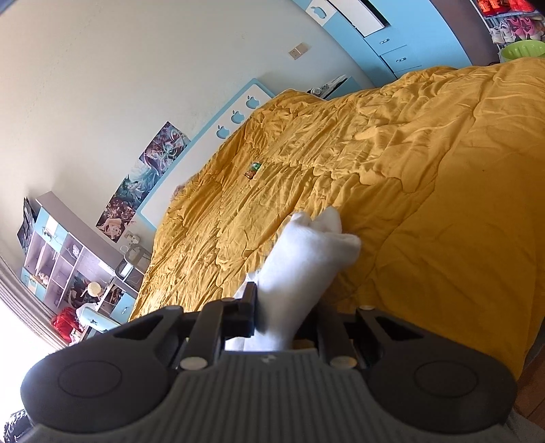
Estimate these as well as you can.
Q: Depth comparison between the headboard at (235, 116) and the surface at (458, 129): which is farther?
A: headboard at (235, 116)
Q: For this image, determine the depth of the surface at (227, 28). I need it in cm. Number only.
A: 169
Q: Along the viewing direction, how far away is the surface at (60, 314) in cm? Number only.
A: 206
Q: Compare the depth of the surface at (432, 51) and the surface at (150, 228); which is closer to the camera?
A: surface at (432, 51)
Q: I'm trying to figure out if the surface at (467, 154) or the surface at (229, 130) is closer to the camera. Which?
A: surface at (467, 154)
